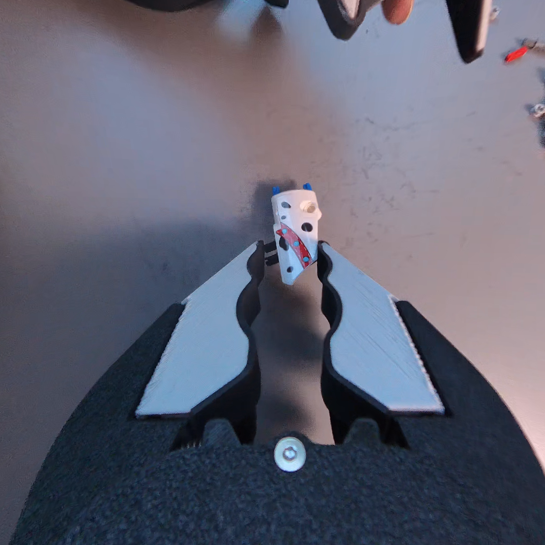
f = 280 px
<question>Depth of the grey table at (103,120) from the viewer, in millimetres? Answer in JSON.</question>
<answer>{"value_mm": 184}</answer>
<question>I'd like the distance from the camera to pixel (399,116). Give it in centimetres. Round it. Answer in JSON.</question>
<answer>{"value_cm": 18}</answer>
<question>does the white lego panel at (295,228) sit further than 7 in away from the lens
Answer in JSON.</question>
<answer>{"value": false}</answer>
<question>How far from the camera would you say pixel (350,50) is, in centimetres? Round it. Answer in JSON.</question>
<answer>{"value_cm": 19}</answer>
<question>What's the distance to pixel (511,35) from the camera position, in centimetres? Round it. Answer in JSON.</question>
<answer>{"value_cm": 19}</answer>
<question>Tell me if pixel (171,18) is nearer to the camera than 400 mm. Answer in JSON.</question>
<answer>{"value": true}</answer>
